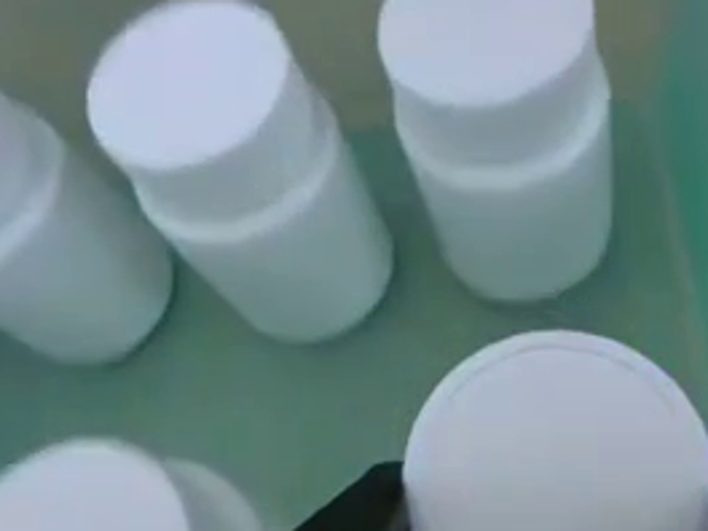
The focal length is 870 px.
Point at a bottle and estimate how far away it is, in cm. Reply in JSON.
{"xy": [210, 116], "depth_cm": 14.2}
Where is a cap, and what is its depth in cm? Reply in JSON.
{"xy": [561, 484], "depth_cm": 9.8}
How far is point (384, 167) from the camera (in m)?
0.22
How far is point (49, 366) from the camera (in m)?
0.21
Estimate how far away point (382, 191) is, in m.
0.21
